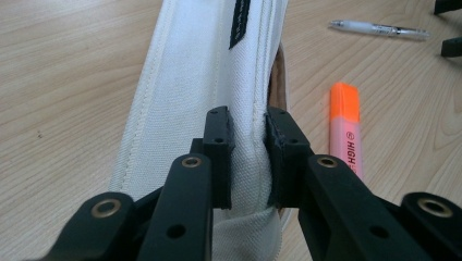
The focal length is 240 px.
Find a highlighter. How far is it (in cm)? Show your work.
Location: (345, 137)
Endpoints: (330, 131), (359, 130)
Span in pixels = √((359 - 330)² + (131 - 130)²) = 29 px
Actual span ≈ 2.3 cm
Distance = focal length × actual span / span in pixels = 240 × 2.3 / 29 = 19.0 cm
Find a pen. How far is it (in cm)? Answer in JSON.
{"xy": [364, 27], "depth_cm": 27.7}
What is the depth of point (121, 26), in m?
0.207
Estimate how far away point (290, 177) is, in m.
0.083
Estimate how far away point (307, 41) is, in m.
0.254
